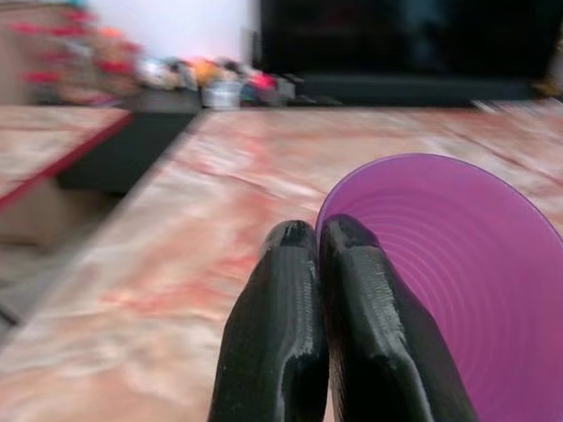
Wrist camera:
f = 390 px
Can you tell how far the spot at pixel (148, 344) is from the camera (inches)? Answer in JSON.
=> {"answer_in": 11.7}
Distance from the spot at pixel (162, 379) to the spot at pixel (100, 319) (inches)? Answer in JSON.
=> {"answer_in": 3.4}
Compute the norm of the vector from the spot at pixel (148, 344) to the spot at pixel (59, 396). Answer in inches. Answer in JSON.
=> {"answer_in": 2.5}
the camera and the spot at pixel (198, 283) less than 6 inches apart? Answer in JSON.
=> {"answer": false}
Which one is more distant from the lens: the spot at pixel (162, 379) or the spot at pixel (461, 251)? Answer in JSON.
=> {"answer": "spot at pixel (162, 379)"}
